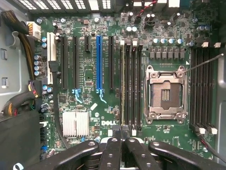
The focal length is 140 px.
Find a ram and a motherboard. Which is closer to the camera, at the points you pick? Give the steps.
Ram: at (122, 85), depth ≈ 22.7 cm
Motherboard: at (116, 102), depth ≈ 25.0 cm
Depths: 22.7 < 25.0
Closer: ram
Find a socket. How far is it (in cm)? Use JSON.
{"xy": [165, 93], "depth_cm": 24.7}
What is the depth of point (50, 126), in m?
0.254
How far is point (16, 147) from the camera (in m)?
0.175
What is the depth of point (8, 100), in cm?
19.8
